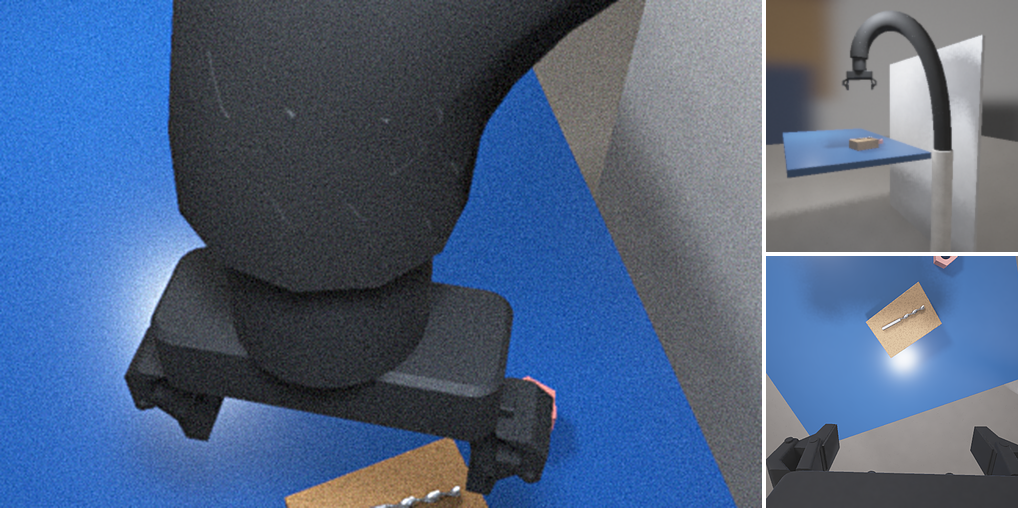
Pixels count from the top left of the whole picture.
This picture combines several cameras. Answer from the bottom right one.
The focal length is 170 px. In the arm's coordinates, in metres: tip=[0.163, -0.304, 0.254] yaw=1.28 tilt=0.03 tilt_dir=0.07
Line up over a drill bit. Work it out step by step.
Drill bit: pixel (901, 319)
Spot straight below the gripper: (898, 358)
Error right in the image ≈ 0.004 m
Error up in the image ≈ 0.085 m
Image right, in the arm's axes = (cos(yaw), sin(yaw)) = (cos(1.28), sin(1.28)) = (0.287, 0.958)
Image up, in the arm's axes = (-sin(yaw), cos(yaw)) = (-0.958, 0.287)
Move = error right × image right + error up × image up = 0.004 × (0.287, 0.958) + 0.085 × (-0.958, 0.287) = (-0.080, 0.028) m
Target = tip + move = (0.163, -0.304) + (-0.080, 0.028) = (0.083, -0.276) m
Length of the move = √((-0.080)² + 0.028²) = 0.085 m
Lined up before the move (within 0.02 m)? 0.085 ≥ 0.02, so no
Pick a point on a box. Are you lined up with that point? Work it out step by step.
Box: pixel (907, 326)
Spot straight below the gripper: (898, 358)
Error right in the image ≈ 0.017 m
Error up in the image ≈ 0.073 m
Image right, in the arm's axes = (cos(yaw), sin(yaw)) = (cos(1.28), sin(1.28)) = (0.287, 0.958)
Image up, in the arm's axes = (-sin(yaw), cos(yaw)) = (-0.958, 0.287)
Move = error right × image right + error up × image up = 0.017 × (0.287, 0.958) + 0.073 × (-0.958, 0.287) = (-0.065, 0.037) m
Target = tip + move = (0.163, -0.304) + (-0.065, 0.037) = (0.098, -0.267) m
Length of the move = √((-0.065)² + 0.037²) = 0.075 m
Lined up (within 0.02 m)? 0.075 ≥ 0.02, so no
